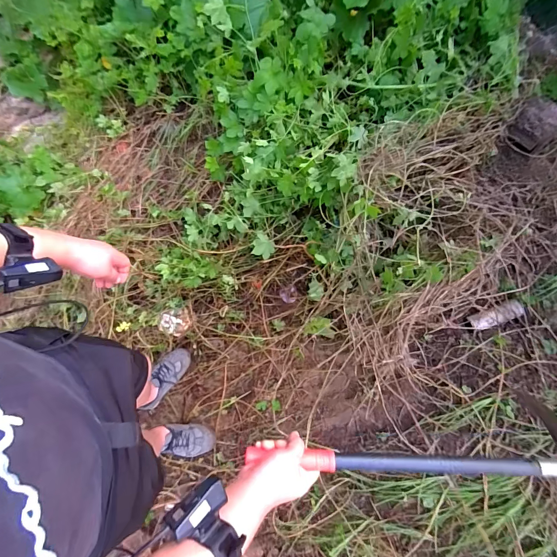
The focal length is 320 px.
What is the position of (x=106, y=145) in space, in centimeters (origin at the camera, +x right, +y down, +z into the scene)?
(-76.9, -59.4, 144.8)

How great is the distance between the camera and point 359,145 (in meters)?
0.960

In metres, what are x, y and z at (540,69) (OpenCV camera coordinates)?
(0.955, -0.760, 1.179)

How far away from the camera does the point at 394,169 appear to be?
0.860m

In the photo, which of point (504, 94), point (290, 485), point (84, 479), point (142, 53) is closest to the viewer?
point (84, 479)

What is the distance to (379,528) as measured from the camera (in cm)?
93.9

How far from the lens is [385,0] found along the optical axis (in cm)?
100.4

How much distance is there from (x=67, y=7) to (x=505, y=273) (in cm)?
217.6

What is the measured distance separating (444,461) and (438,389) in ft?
1.655

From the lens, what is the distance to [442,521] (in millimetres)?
900

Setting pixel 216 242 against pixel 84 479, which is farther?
pixel 216 242

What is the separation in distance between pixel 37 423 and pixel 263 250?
34.51 inches

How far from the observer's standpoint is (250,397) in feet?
3.715

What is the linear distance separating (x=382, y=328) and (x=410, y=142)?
1.703 feet

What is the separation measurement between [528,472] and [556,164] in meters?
1.153

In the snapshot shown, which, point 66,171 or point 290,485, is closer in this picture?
point 290,485

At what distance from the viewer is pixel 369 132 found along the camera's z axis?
0.990 m

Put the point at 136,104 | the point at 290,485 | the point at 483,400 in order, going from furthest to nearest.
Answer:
the point at 136,104
the point at 483,400
the point at 290,485

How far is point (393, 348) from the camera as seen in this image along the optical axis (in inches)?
32.26

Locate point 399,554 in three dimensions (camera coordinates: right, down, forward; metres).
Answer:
(0.341, 0.775, 0.909)

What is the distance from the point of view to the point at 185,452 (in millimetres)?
1104

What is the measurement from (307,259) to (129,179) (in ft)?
2.822
